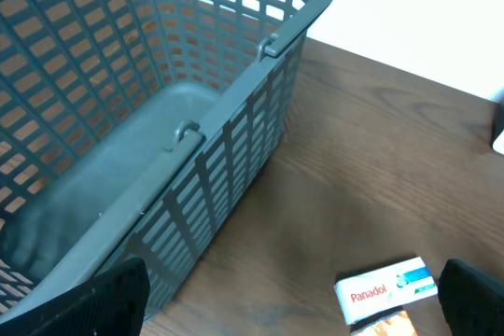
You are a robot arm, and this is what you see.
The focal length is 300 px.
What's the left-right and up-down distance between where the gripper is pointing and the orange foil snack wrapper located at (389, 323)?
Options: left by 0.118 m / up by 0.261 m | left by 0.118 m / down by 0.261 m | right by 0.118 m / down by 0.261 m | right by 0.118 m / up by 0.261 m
right by 0.118 m / down by 0.261 m
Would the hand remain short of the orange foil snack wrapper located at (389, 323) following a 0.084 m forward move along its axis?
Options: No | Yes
Yes
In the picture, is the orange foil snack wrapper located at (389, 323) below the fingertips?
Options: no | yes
yes
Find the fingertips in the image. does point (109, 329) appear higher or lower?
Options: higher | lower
lower
